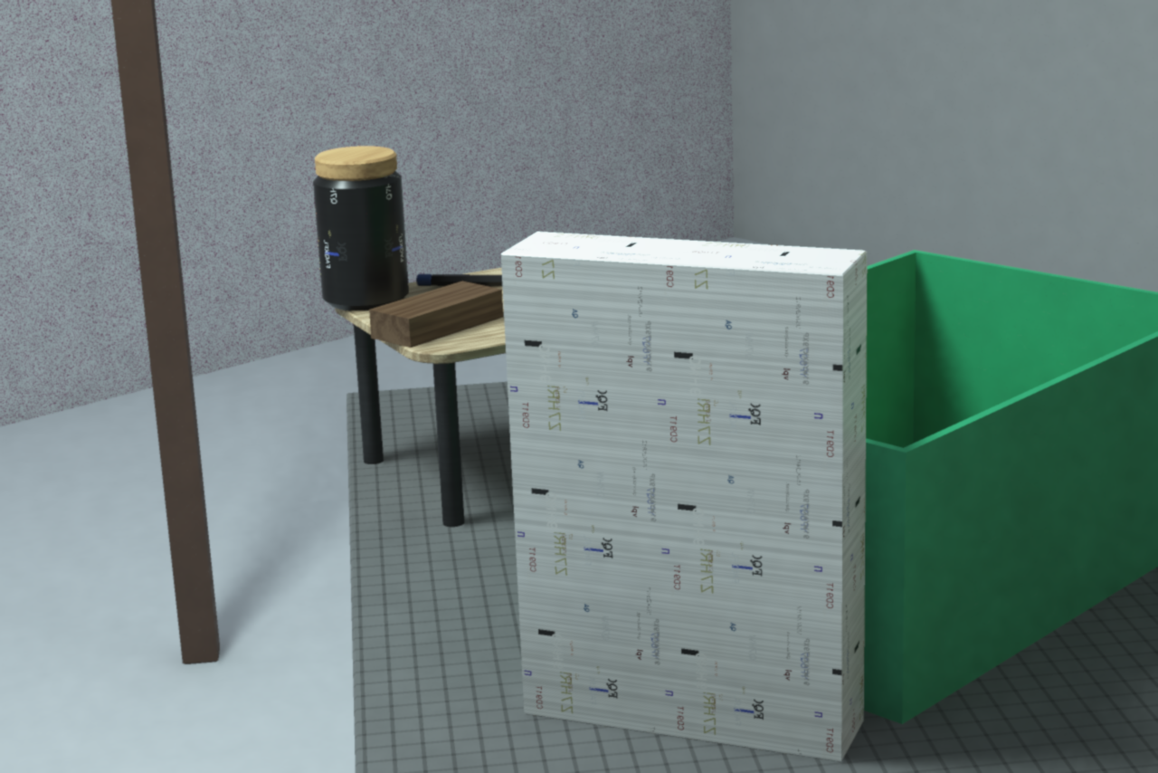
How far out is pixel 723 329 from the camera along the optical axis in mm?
1089

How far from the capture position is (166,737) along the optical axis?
9.142 ft

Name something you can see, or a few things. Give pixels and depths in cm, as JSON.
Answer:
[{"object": "jar", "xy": [360, 227], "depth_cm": 154.2}]

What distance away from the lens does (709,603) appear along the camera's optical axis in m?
1.144

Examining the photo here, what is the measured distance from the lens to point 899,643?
1.170m

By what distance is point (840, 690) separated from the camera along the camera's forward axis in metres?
1.130

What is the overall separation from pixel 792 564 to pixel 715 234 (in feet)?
13.978

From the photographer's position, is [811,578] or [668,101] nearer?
[811,578]

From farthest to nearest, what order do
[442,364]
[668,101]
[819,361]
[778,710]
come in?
[668,101] > [442,364] > [778,710] > [819,361]

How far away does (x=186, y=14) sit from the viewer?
13.709 feet

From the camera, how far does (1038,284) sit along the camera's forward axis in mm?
1485

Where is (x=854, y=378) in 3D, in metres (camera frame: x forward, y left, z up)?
(1.097, -0.150, 0.004)

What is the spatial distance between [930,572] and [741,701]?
13.5cm

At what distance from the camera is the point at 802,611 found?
1.123 meters

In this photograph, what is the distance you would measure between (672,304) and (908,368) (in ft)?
1.728

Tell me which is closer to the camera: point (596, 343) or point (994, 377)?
point (596, 343)

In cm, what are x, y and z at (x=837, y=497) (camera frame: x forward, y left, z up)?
(109.5, -14.0, -6.0)

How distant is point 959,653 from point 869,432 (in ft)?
1.189
